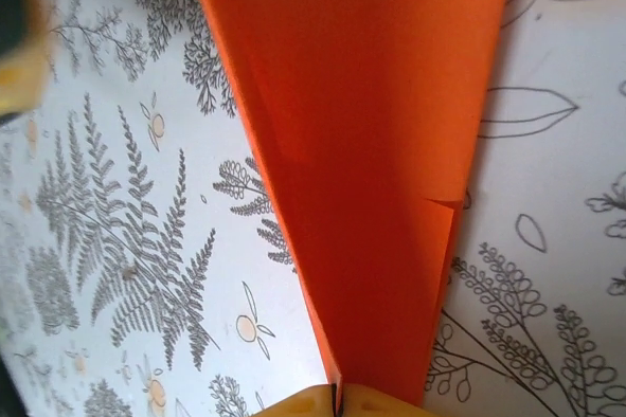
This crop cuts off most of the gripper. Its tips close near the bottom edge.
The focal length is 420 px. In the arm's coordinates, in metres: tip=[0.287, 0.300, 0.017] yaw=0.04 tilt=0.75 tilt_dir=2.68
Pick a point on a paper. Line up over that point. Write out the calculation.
Paper: at (361, 153)
Where the gripper would land: (352, 396)
Offset right in the picture ≈ 0.007 m
Offset up in the picture ≈ 0.056 m
Picture right, in the arm's axes = (cos(yaw), sin(yaw)) = (cos(0.04), sin(0.04)) = (0.999, 0.040)
Picture up, in the arm's axes = (-sin(yaw), cos(yaw)) = (-0.040, 0.999)
Move = offset right * picture right + offset up * picture up = 0.007 * (0.999, 0.040) + 0.056 * (-0.040, 0.999) = (0.005, 0.056) m
Target = tip + move = (0.287, 0.300) + (0.005, 0.056) = (0.292, 0.356) m
Length of the move = sqrt(0.005^2 + 0.056^2) = 0.056 m
Already lined up (within 0.02 m)? 0.056 >= 0.02, so no
